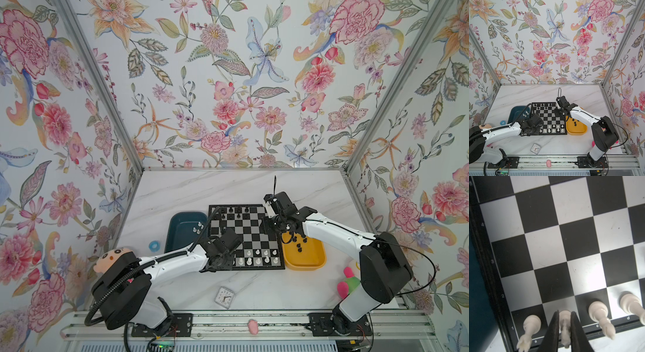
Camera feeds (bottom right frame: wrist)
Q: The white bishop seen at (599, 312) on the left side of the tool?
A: no
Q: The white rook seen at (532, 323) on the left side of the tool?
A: yes
